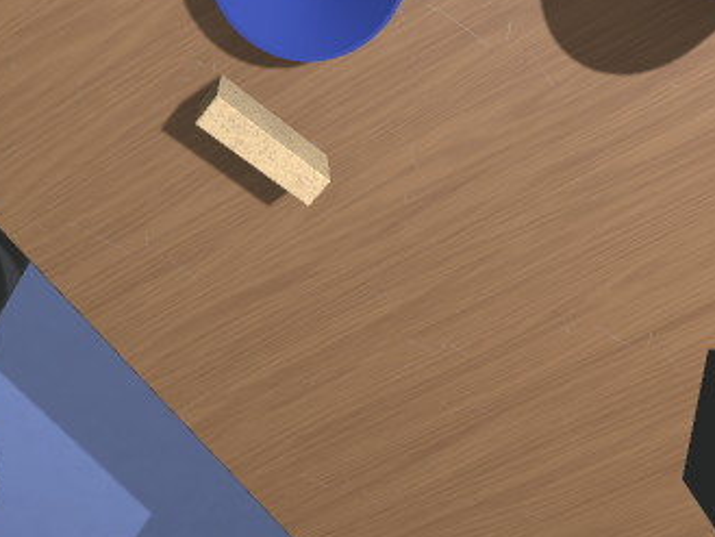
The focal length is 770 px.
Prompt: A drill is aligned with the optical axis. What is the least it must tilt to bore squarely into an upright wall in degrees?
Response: 59 deg

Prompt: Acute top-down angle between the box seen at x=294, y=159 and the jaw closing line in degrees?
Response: 41 deg

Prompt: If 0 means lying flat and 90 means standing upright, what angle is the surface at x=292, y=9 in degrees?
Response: 42 deg

